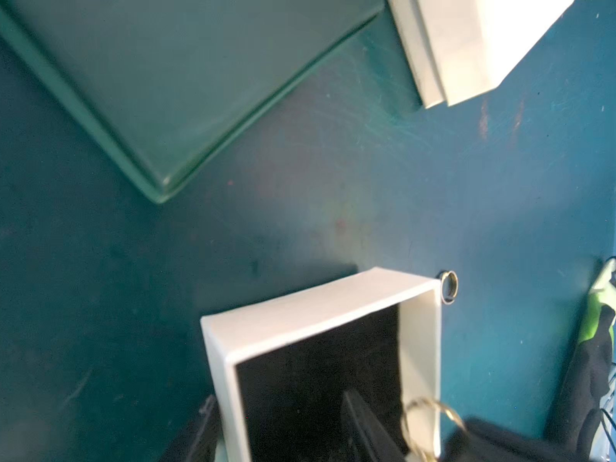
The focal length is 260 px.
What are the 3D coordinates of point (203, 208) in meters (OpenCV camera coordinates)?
(-0.036, -0.007, 0.085)

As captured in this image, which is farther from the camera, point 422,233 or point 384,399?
point 422,233

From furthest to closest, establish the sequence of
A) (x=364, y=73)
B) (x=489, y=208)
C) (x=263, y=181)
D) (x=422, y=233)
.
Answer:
(x=489, y=208) > (x=422, y=233) > (x=364, y=73) > (x=263, y=181)

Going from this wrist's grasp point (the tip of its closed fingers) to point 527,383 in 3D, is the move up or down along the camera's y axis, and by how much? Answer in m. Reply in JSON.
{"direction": "down", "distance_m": 0.076}

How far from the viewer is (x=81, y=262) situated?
0.218 ft

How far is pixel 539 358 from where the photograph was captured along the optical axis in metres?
0.264

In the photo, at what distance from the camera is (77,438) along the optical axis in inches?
2.62

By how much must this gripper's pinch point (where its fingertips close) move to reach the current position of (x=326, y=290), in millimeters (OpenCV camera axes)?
(17, -32, 16)

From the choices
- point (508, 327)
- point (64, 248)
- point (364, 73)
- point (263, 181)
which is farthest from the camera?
point (508, 327)

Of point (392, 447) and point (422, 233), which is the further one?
point (422, 233)

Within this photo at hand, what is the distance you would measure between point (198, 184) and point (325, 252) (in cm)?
5.9

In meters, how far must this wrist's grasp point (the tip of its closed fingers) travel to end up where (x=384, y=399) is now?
0.047

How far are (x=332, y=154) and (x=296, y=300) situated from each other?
60 millimetres

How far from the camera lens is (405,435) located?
117 mm

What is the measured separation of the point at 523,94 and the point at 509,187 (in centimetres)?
6.3

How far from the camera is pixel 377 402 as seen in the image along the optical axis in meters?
0.108

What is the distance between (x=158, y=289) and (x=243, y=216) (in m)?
0.036

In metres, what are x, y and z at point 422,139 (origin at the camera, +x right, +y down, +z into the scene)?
(0.060, -0.045, 0.148)

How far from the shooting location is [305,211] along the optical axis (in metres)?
0.108

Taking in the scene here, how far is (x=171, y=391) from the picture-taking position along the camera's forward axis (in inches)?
3.20

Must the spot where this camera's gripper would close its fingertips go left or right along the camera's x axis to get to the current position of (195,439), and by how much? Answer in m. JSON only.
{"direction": "left", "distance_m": 0.021}

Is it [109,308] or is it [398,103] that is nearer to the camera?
[109,308]

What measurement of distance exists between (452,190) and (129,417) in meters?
0.187

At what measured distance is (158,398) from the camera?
7.9 cm

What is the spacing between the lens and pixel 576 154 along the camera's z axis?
0.276 m

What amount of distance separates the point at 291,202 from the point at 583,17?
32.9 centimetres

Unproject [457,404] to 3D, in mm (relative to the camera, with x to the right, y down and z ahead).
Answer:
(103, 114, 187)
